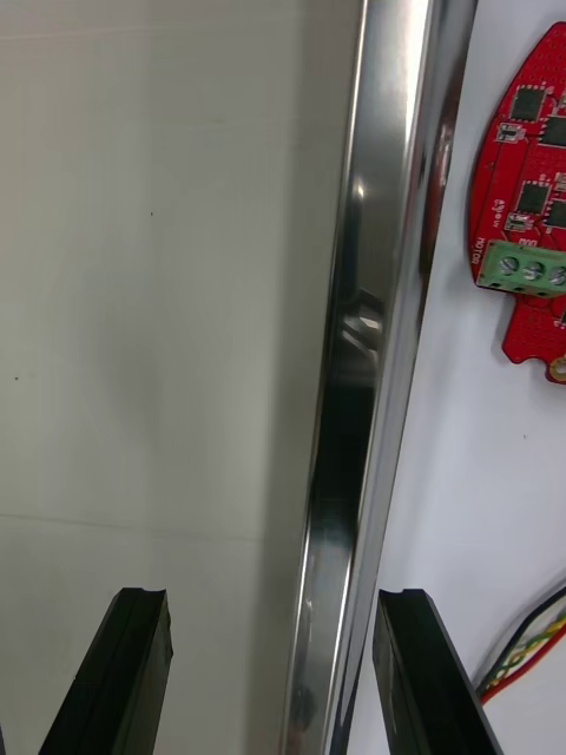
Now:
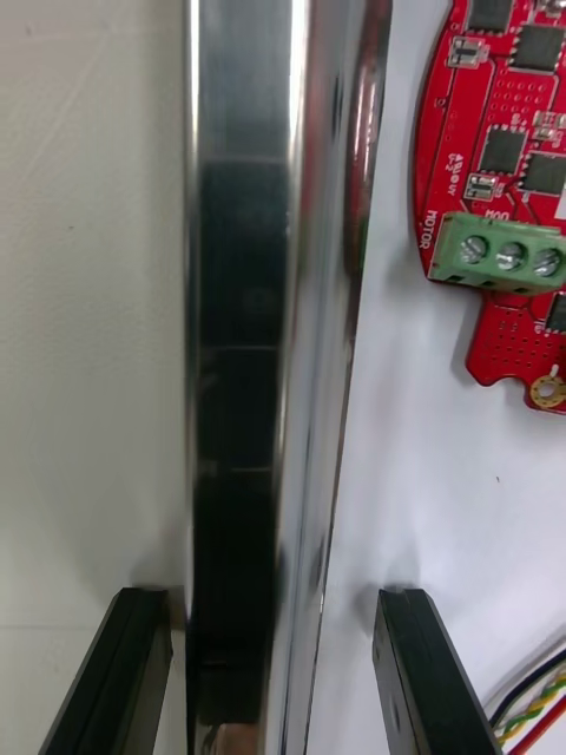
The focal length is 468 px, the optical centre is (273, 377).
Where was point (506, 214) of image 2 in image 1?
[534, 241]
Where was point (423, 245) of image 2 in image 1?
[474, 261]
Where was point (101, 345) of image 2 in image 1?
[241, 324]
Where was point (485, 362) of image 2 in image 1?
[516, 346]
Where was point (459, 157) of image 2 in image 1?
[501, 202]
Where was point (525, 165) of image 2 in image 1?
[548, 208]
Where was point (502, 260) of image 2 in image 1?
[527, 273]
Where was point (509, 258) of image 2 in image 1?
[532, 272]
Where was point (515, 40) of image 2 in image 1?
[543, 126]
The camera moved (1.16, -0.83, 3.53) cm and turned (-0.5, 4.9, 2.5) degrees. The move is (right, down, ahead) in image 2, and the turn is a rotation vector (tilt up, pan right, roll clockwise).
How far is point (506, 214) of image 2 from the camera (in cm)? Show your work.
In image 1: (534, 241)
Lens distortion: small
Without the rotation = (534, 241) rotated by (0.5, -4.9, -2.5) degrees = (478, 232)
Shift in x = 478 − 506 = -28 px
Pixels from centre = 478 − 273 = 205 px
Depth = (focal length × move right − pixels from centre × move ahead) / shift = (468 × 1.16 − 205 × 3.53) / (-28) = (542.88 − 723.65) / (-28) = -180.77 / (-28) = 6.5 cm
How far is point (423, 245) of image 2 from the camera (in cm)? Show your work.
In image 1: (474, 261)
Lens distortion: small
Without the rotation = (474, 261) rotated by (0.5, -4.9, -2.5) degrees = (423, 253)
Shift in y = 253 − 245 = 8 px, too small to triangulate
Depth ≈ 7.5 cm
